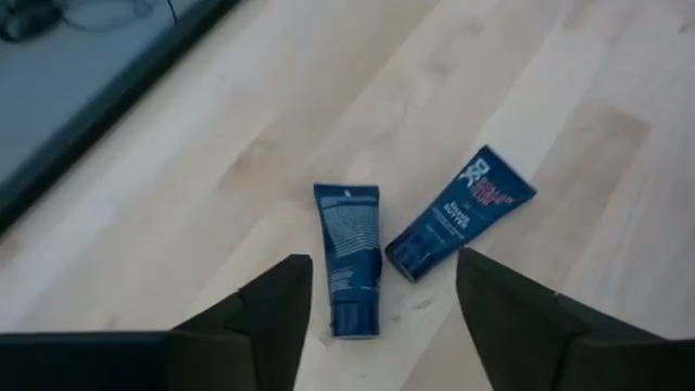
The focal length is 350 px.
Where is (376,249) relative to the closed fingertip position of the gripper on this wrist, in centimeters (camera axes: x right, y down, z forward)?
(0.5, 1.1, 10.4)

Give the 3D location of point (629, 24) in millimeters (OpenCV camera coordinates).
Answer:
(217, -136, 271)

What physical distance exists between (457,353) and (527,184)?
115mm

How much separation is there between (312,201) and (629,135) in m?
0.225

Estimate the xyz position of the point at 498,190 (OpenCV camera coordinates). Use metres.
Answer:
(0.095, -0.006, 0.224)

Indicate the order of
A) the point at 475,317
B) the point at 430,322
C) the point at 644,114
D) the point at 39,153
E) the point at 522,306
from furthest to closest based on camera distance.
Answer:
the point at 39,153 > the point at 644,114 > the point at 430,322 > the point at 475,317 > the point at 522,306

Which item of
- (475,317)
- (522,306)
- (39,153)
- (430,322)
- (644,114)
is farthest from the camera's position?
(39,153)

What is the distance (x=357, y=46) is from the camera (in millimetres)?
293

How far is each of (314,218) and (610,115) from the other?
22.2 cm

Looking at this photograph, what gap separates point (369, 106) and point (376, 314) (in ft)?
0.506

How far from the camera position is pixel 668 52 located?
0.259 metres

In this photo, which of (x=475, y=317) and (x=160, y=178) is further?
(x=160, y=178)

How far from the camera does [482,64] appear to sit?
0.274m

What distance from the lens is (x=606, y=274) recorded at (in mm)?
211

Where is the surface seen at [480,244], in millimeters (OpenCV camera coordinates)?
(84, 29, 226)

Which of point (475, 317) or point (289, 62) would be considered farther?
point (289, 62)

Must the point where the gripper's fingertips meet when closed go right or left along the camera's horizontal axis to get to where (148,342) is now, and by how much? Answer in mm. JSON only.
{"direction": "left", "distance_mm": 31}

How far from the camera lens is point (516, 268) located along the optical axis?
21.8 centimetres

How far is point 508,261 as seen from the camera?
0.723 feet

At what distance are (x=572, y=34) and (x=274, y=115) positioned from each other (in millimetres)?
244

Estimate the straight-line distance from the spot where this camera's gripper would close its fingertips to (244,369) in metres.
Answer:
0.061

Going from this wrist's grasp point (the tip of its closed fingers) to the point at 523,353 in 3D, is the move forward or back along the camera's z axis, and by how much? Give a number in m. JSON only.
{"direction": "back", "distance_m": 0.040}

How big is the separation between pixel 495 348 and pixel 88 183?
31.3cm

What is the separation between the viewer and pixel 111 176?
0.275m

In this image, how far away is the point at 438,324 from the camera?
0.696 feet

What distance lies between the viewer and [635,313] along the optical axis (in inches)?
7.96
